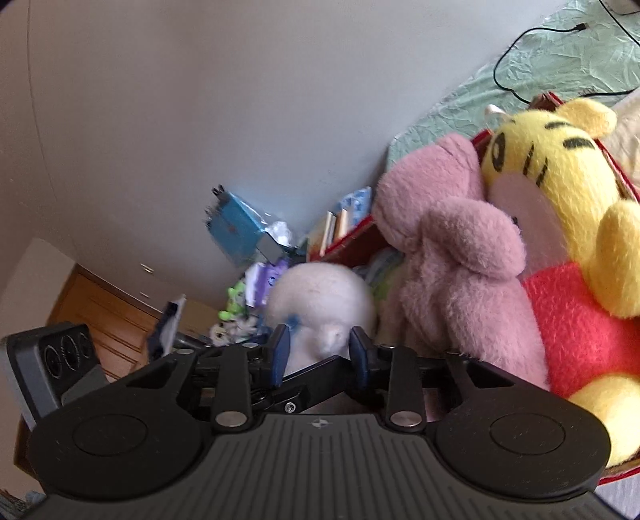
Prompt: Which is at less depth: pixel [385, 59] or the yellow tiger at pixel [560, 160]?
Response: The yellow tiger at pixel [560, 160]

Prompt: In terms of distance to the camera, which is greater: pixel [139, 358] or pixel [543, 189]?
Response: Pixel [139, 358]

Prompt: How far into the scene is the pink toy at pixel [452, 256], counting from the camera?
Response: 10.7 cm

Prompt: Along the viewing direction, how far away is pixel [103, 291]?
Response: 204.3 cm

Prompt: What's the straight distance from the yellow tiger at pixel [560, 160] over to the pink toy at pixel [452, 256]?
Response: 5.9 cm

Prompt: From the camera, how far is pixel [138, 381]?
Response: 6.4 cm

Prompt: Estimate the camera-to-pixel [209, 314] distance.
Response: 118.6 cm

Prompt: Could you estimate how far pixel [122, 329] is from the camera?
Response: 202.4 cm

